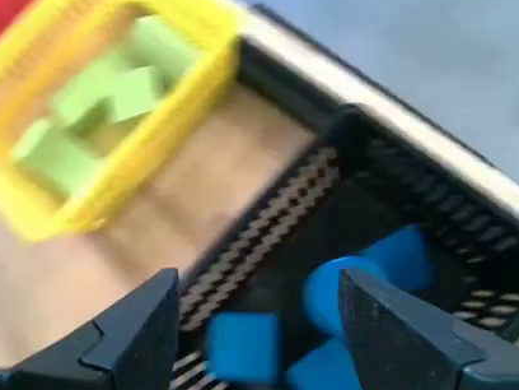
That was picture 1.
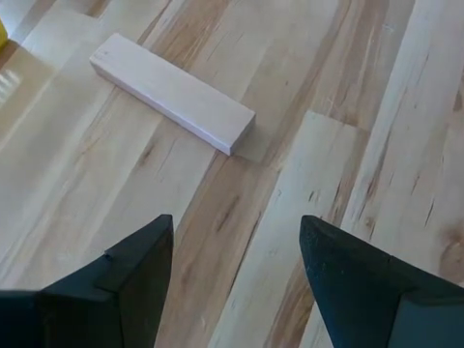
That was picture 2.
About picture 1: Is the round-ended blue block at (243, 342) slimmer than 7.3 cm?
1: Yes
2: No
1
